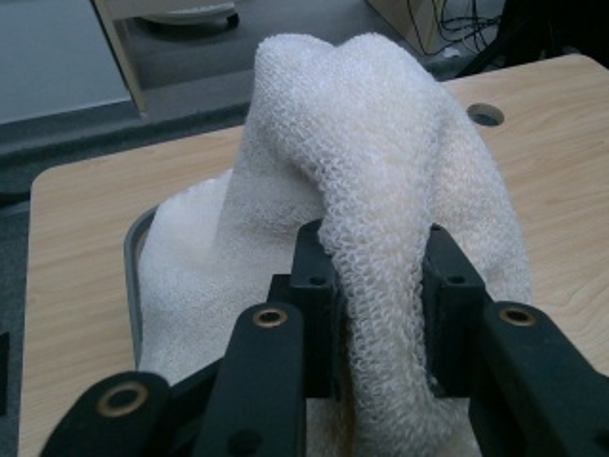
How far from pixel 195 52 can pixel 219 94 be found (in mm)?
322

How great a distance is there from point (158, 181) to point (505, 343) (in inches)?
17.78

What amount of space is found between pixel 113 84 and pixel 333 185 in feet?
4.990

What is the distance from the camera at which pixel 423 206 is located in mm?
92

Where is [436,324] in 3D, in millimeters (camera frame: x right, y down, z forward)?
(26, 19, 80)

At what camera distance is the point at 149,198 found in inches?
17.72

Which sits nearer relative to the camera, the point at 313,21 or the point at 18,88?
the point at 18,88

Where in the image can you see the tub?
(134, 277)

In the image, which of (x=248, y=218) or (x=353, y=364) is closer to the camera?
(x=353, y=364)

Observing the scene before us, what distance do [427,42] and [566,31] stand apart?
1.746ft

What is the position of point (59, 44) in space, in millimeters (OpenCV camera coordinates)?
(-721, -543, 1250)

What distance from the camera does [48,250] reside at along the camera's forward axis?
16.20 inches

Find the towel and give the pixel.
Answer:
[379,172]

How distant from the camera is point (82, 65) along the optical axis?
1.316 metres

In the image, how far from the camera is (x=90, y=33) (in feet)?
4.112

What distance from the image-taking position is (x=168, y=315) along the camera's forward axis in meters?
0.167

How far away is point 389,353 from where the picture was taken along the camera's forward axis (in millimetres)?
83

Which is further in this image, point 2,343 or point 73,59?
point 73,59

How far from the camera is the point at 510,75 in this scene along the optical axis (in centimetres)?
59.6
